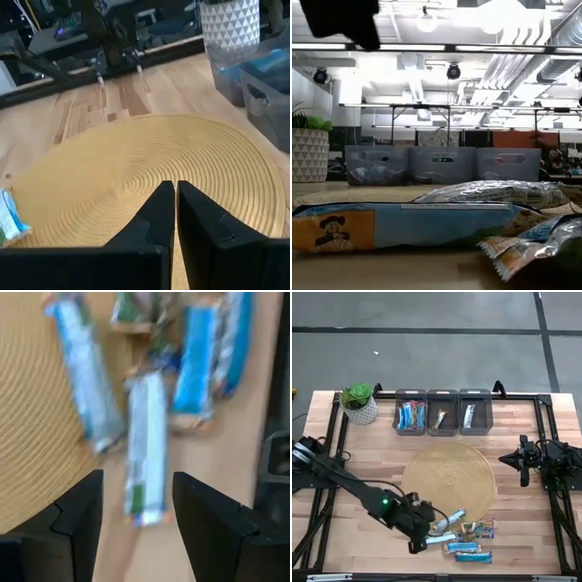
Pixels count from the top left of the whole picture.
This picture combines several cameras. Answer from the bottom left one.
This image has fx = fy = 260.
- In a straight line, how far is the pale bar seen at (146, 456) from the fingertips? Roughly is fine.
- 11 centimetres
